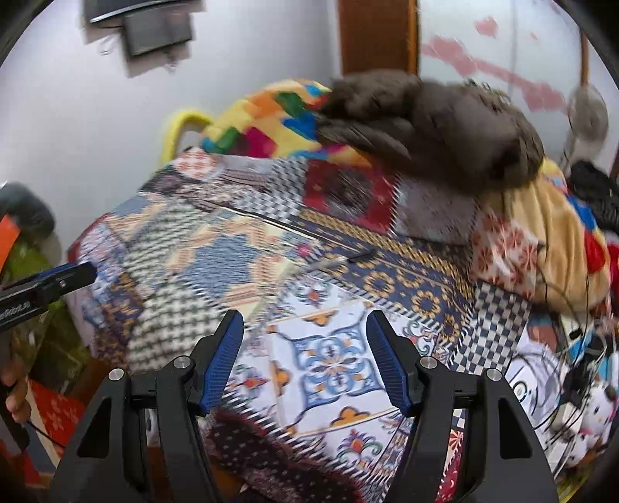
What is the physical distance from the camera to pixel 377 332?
0.097 metres

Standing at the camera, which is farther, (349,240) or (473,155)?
(349,240)

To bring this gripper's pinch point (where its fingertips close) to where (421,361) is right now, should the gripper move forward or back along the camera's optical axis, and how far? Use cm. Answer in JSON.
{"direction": "back", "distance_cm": 5.8}

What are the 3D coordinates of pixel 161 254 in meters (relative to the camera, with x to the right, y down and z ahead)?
(-0.269, -0.002, 0.402)

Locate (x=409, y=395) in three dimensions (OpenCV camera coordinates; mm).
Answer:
(34, 45, 61)

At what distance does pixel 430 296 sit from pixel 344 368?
0.151 metres

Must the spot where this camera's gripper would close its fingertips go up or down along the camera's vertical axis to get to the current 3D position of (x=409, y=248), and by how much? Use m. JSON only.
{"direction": "up", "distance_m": 0.047}

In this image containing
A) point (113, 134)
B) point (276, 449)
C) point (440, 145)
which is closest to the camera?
point (276, 449)

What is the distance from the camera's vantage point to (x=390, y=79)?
1.596 feet

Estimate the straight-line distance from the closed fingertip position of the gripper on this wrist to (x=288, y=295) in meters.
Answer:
0.189

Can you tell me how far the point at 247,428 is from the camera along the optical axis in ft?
0.716

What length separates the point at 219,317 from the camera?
0.303 meters

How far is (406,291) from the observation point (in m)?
0.298

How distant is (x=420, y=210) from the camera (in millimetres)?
383

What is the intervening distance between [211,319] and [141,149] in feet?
3.913

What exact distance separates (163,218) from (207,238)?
144mm

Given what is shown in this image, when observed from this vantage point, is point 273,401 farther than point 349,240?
No

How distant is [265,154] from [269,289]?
0.443 meters

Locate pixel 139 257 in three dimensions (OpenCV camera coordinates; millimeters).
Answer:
(-331, 5, 404)

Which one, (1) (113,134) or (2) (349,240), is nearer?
(2) (349,240)

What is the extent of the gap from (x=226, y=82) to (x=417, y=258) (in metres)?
1.593

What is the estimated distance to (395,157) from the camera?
15.01 inches

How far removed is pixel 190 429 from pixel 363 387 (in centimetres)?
22.9

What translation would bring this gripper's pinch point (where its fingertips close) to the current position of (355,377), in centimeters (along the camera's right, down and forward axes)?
(5.8, 9.8, 10.7)

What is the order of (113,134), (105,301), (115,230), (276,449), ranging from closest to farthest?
1. (276,449)
2. (105,301)
3. (115,230)
4. (113,134)

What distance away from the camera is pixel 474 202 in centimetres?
33.5

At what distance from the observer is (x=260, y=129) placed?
639 millimetres
